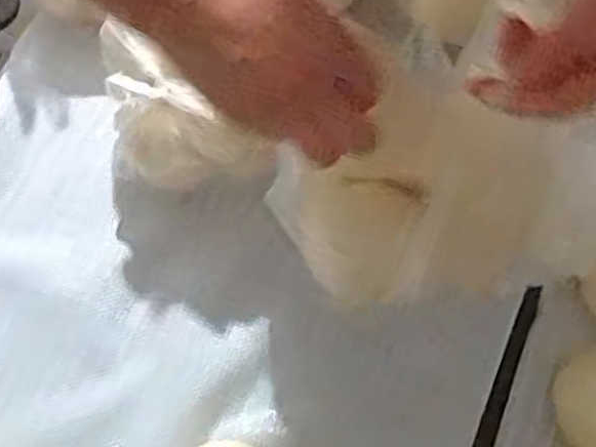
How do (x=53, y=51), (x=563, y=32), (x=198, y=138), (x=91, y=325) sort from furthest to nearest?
(x=53, y=51) → (x=91, y=325) → (x=198, y=138) → (x=563, y=32)

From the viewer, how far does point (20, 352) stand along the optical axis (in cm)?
61.6

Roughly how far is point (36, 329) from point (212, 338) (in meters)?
0.146

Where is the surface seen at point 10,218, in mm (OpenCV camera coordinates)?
(-245, -5, 644)

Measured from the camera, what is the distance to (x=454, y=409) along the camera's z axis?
1.899ft

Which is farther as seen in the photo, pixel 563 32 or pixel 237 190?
pixel 237 190

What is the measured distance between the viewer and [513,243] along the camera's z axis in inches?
21.03

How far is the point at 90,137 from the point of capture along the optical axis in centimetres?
66.5

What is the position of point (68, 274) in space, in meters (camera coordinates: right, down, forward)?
(-0.192, 0.041, 0.635)

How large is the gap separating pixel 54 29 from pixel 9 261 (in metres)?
0.225

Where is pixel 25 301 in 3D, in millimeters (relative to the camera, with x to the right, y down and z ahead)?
(-224, 64, 626)

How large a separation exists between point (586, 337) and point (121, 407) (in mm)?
370

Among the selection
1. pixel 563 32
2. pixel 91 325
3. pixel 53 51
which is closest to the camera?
pixel 563 32

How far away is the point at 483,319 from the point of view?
1.929ft

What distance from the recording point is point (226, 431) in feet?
1.914

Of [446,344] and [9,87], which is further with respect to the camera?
[9,87]

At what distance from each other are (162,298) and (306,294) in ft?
0.391

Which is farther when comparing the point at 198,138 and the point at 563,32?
the point at 198,138

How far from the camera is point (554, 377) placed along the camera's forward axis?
603mm

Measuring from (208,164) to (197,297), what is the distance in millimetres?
113

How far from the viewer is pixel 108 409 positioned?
60.0 centimetres

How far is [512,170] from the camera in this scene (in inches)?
21.24

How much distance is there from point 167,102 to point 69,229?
6.81 inches
